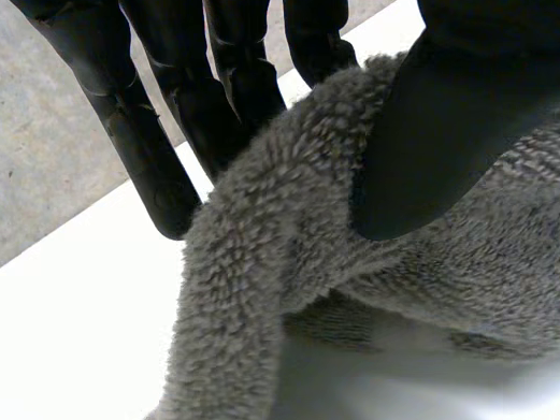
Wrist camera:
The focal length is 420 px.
What is the depth value of the spot at pixel (13, 57)? Report lengths in m.
about 0.589 meters
What's the depth to the spot at pixel (3, 268)? Report lengths in m.
about 0.602 meters
Give the 3D distance separating the spot at pixel (113, 174) and the spot at pixel (29, 193). Report lengths in m.
about 0.119 meters
How distant is the spot at pixel (3, 268) from the spot at pixel (13, 57)? Report lengths in m.
about 0.290 meters
Give the depth of the spot at pixel (23, 124) relative to the camera. Report lengths in m.
about 0.608 meters
Please tell me the depth of the spot at pixel (113, 174) as seen from the camera. Report lengths in m.
about 0.683 meters
